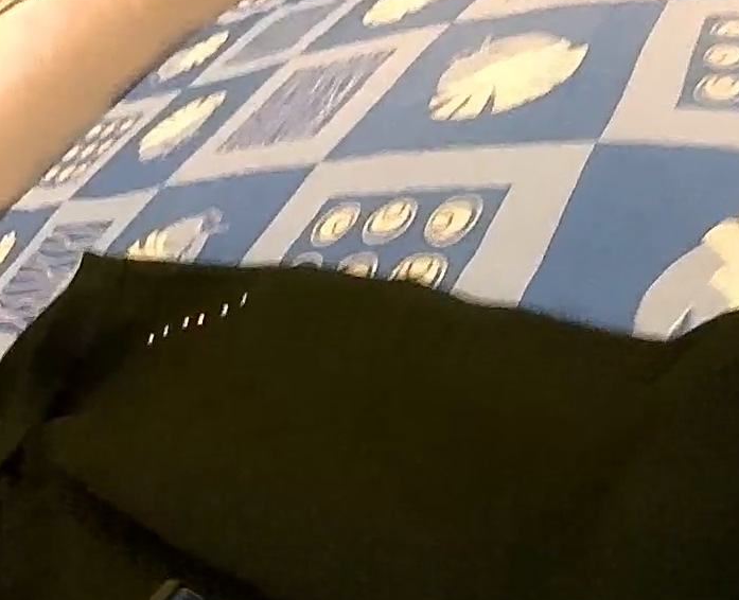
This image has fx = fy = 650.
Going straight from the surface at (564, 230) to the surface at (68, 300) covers 33.8 centimetres.
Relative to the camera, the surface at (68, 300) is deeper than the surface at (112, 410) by 7.6 centimetres.
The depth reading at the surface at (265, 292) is 38.9 centimetres.
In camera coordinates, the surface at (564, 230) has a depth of 32.7 centimetres.
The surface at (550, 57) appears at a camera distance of 48.3 centimetres.
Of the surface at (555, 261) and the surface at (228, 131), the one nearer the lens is the surface at (555, 261).
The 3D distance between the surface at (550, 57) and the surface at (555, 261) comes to 25.0 centimetres.
